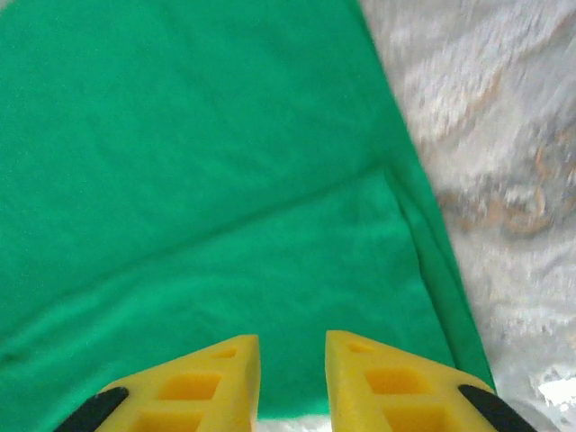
Camera-to-point (163, 290) range (m)?
0.237
Any idea how far point (137, 145) is from point (279, 382) (m)?
0.181
distance from camera to point (137, 145) (m)?
0.241
Straight-line distance, point (77, 143) to point (236, 262) (m)?
0.159
please estimate depth for point (336, 341)
In m, please.
0.083
How much distance separates the camera from point (77, 143) (m)?
0.263
